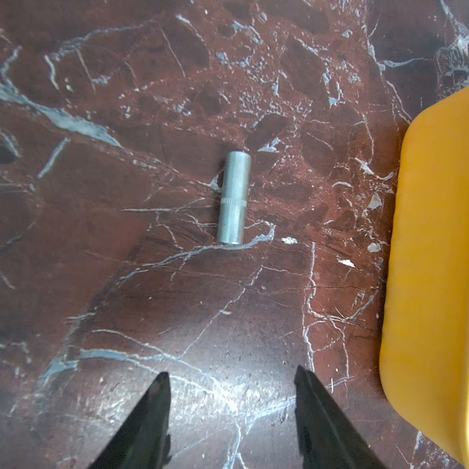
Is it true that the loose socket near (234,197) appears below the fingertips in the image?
nope

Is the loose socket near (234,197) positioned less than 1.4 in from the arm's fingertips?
nope

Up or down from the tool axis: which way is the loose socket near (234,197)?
up

